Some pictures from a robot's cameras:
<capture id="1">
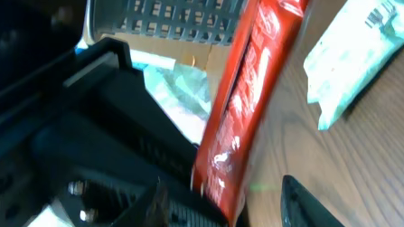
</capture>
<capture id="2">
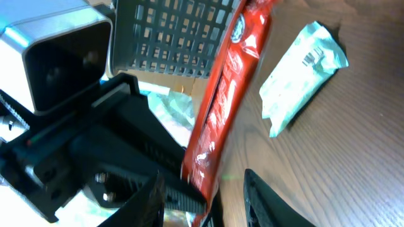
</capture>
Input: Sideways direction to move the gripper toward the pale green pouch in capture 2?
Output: right
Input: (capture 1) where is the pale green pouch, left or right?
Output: right
